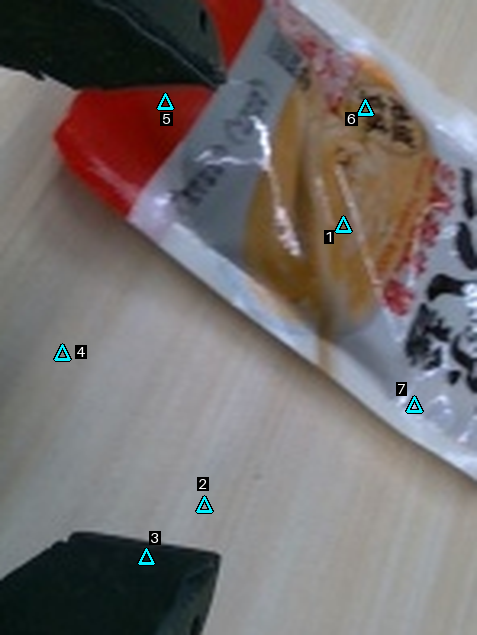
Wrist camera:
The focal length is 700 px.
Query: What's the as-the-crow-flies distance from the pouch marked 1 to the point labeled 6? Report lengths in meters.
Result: 0.037
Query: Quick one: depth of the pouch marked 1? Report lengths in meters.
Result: 0.164
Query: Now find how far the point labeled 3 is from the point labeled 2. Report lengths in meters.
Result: 0.060
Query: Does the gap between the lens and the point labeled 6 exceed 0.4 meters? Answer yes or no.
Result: No.
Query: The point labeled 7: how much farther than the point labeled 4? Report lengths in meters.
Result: 0.031
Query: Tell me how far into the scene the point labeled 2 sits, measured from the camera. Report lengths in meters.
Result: 0.155
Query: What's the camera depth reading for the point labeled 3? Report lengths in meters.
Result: 0.096
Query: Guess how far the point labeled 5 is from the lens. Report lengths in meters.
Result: 0.138
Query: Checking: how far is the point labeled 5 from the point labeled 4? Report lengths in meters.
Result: 0.055
